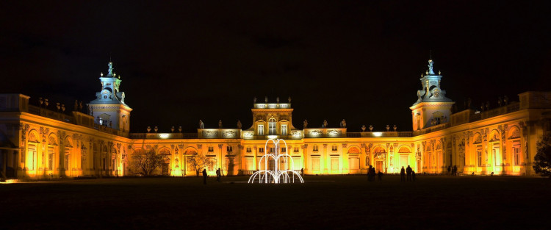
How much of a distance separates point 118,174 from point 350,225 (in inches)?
2681

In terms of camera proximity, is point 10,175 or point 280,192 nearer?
point 280,192

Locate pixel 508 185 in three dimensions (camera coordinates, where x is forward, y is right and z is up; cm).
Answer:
(2914, 1187, -359)

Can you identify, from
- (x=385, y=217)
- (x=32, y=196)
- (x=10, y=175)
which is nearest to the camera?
(x=385, y=217)

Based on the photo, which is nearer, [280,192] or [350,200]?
[350,200]

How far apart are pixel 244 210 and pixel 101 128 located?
57.2m

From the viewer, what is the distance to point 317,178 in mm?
53344

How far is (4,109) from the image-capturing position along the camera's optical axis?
46.6 meters

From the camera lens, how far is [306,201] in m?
19.2

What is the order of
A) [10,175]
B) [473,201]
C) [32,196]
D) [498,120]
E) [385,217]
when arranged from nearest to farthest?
[385,217], [473,201], [32,196], [10,175], [498,120]

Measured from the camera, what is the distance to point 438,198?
65.1 feet

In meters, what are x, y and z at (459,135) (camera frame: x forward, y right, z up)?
(63.84, 20.51, -2.29)

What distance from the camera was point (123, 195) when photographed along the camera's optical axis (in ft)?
76.6

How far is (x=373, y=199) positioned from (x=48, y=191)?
15.7 m

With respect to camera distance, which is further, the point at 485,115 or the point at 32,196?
the point at 485,115

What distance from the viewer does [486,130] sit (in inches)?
2227

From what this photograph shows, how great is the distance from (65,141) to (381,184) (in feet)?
118

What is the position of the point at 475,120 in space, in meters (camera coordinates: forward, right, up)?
(59.16, 20.68, -0.61)

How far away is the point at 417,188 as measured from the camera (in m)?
28.0

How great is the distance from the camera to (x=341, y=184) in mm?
35344

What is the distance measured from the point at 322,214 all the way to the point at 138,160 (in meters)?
65.0

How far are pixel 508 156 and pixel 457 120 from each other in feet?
45.0

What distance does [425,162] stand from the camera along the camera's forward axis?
7806 centimetres
